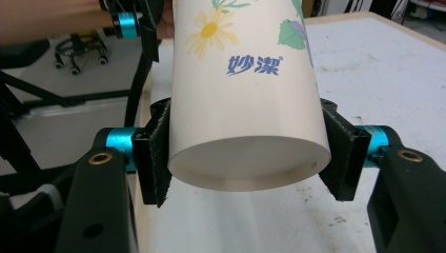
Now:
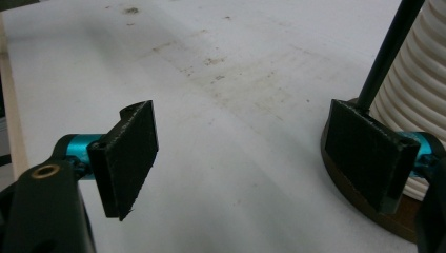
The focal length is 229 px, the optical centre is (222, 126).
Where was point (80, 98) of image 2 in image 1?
[197, 189]
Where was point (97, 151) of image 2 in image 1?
on the gripper
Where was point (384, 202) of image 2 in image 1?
on the gripper
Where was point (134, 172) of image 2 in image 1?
on the gripper
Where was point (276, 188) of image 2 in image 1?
out of view
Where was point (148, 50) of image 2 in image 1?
hidden
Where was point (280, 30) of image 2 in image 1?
hidden
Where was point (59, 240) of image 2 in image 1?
on the gripper
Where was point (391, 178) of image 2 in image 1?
on the gripper
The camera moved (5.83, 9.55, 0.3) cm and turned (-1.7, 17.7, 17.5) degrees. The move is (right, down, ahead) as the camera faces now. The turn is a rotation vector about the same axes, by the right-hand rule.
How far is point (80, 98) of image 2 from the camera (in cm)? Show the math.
Same point in image 1: (197, 189)
Lens distortion: small
Without the rotation = (197, 189) rotated by (1.7, -17.7, -17.5) degrees = (144, 202)
Disparity in y = 202 - 98 = 104 px
Pixels from centre = 202 - 126 = 76 px
Depth = (focal length · move down - pixels from centre · move ahead) / disparity = (229 · 9.55 - 76 · 0.3) / 104 = (2186.95 - 22.8) / 104 = 2164.15 / 104 = 20.8 cm
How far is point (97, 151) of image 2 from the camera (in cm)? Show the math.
Same point in image 1: it moves with the camera, so can't triangulate
Depth ≈ 6.9 cm
